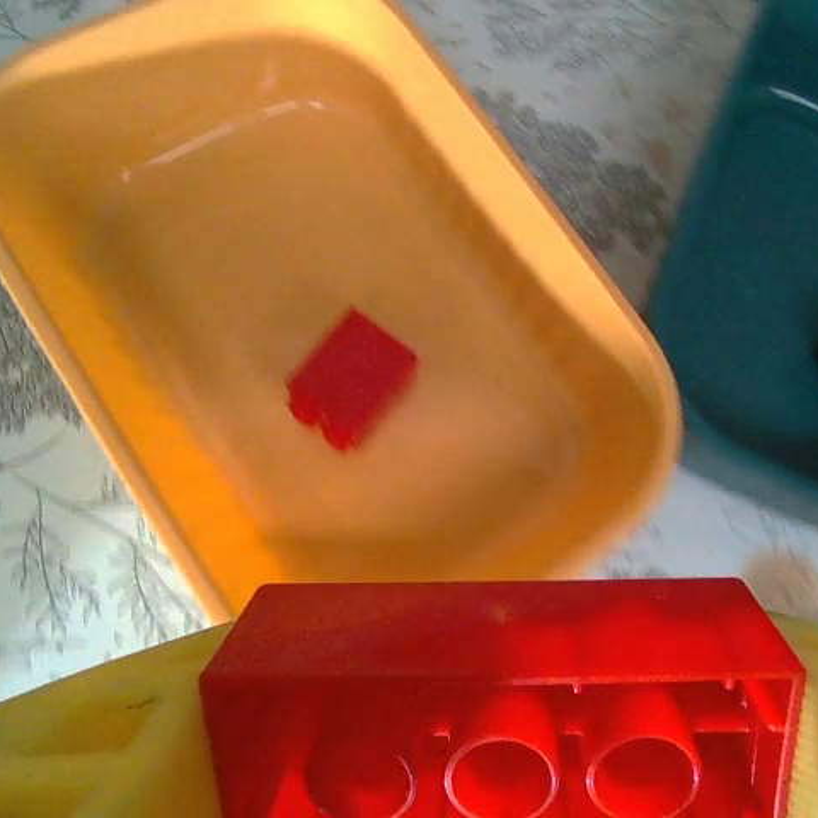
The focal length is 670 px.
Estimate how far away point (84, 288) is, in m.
0.253
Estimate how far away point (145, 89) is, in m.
0.250
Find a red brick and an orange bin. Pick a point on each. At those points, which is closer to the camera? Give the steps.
Red brick: at (503, 656), depth: about 7.0 cm
Orange bin: at (196, 222), depth: about 27.8 cm
Compare the depths: 7.0 < 27.8
Answer: red brick
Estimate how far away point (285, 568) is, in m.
0.249
